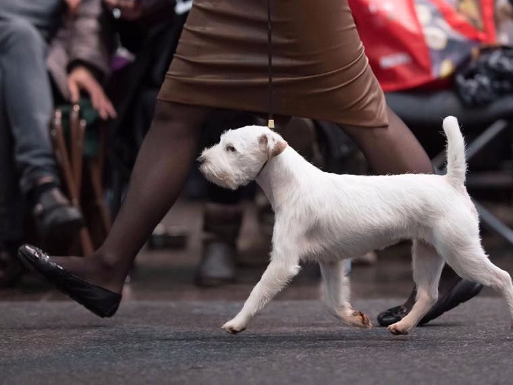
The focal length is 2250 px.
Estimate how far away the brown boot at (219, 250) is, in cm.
950.8
